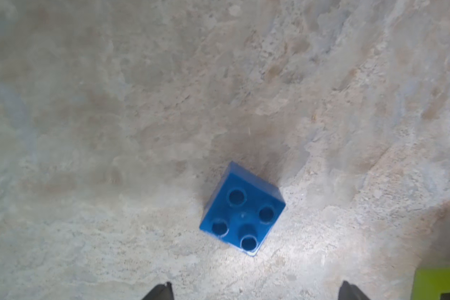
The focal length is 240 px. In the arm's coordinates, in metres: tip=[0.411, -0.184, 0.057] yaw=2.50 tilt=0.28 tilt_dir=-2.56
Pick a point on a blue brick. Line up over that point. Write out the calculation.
Blue brick: at (243, 209)
Going straight down, the gripper lands at: (250, 241)
Gap right in the image ≈ -0.004 m
Gap up in the image ≈ 0.026 m
Image right, in the arm's axes = (cos(yaw), sin(yaw)) = (cos(2.50), sin(2.50)) = (-0.801, 0.598)
Image up, in the arm's axes = (-sin(yaw), cos(yaw)) = (-0.598, -0.801)
Move = gap right × image right + gap up × image up = -0.004 × (-0.801, 0.598) + 0.026 × (-0.598, -0.801) = (-0.012, -0.023) m
New position = tip + move = (0.411, -0.184) + (-0.012, -0.023) = (0.399, -0.207) m
Length of the move = √((-0.012)² + (-0.023)²) = 0.026 m
Lined up before the move (within 0.02 m)? 0.026 ≥ 0.02, so no
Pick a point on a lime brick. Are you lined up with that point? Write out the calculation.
Lime brick: at (439, 285)
Going straight down, the gripper lands at: (250, 241)
Gap right in the image ≈ 0.108 m
Gap up in the image ≈ -0.026 m
Image right, in the arm's axes = (cos(yaw), sin(yaw)) = (cos(2.50), sin(2.50)) = (-0.801, 0.598)
Image up, in the arm's axes = (-sin(yaw), cos(yaw)) = (-0.598, -0.801)
Move = gap right × image right + gap up × image up = 0.108 × (-0.801, 0.598) + (-0.026) × (-0.598, -0.801) = (-0.071, 0.085) m
New position = tip + move = (0.411, -0.184) + (-0.071, 0.085) = (0.340, -0.099) m
Length of the move = √((-0.071)² + 0.085²) = 0.111 m
Lined up (within 0.02 m)? 0.111 ≥ 0.02, so no
